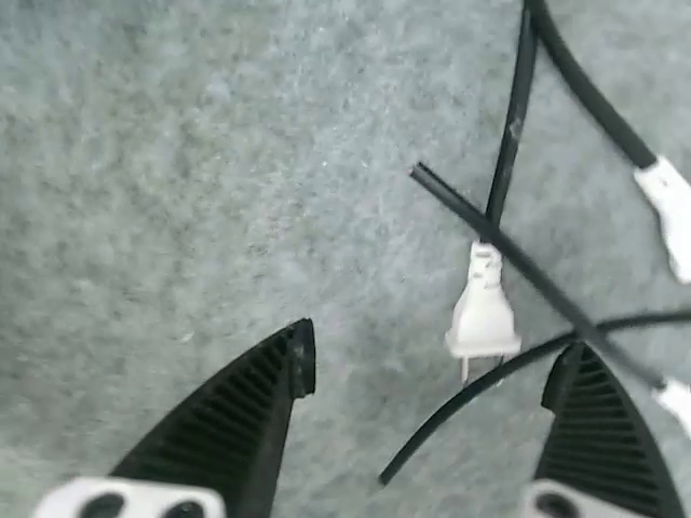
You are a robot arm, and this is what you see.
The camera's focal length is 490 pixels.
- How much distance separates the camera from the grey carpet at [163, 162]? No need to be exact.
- 6 inches
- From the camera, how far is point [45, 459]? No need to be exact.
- 8 inches
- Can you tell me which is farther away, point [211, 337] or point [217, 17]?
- Point [211, 337]
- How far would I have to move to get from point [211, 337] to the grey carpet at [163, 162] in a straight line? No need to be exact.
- 3 inches
